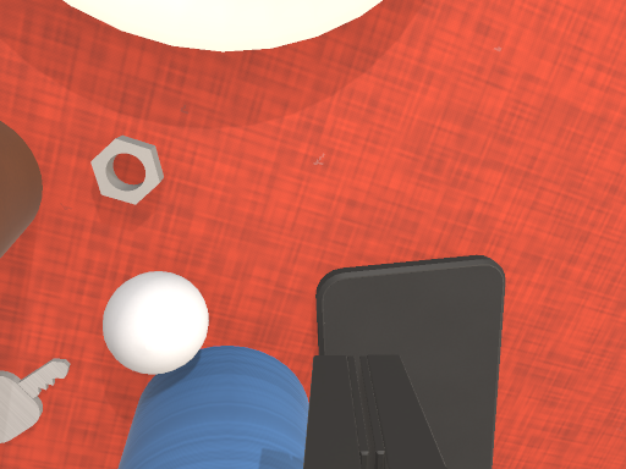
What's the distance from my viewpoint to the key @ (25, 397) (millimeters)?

192 mm

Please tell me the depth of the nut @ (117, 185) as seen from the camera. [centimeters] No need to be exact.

17 cm

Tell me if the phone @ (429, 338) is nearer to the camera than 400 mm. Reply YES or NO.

YES

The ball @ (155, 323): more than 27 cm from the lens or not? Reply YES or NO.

NO

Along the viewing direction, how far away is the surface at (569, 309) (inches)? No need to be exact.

9 in

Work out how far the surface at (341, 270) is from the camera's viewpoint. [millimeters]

194 mm

